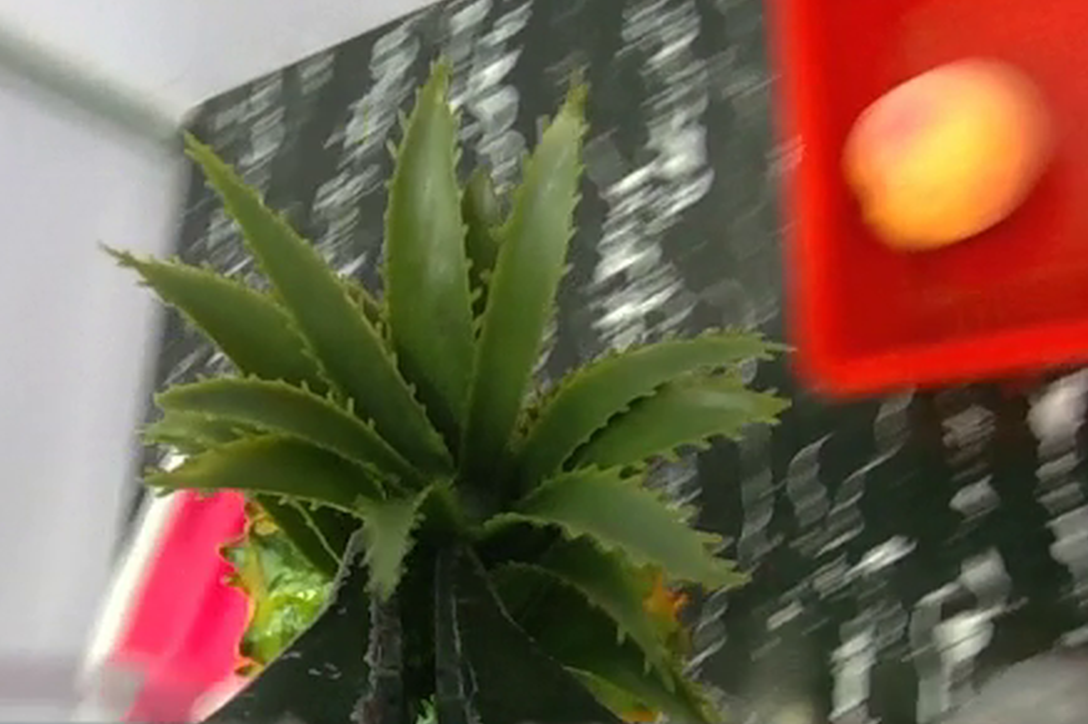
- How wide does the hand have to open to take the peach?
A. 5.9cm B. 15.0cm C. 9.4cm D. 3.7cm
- C
